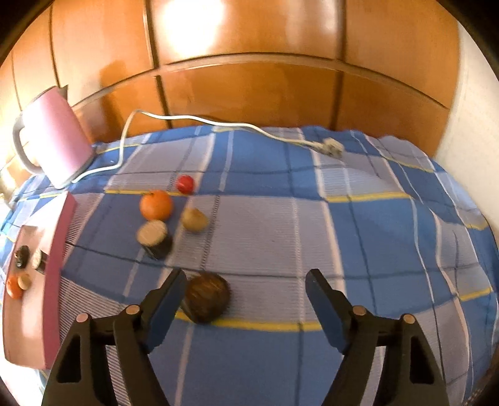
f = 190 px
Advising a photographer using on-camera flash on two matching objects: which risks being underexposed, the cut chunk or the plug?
the plug
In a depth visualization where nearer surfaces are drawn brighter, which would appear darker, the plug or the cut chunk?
the plug
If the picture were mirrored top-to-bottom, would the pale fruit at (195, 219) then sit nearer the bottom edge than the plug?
no
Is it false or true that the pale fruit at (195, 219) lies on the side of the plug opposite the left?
false
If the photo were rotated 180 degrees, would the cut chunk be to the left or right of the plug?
right
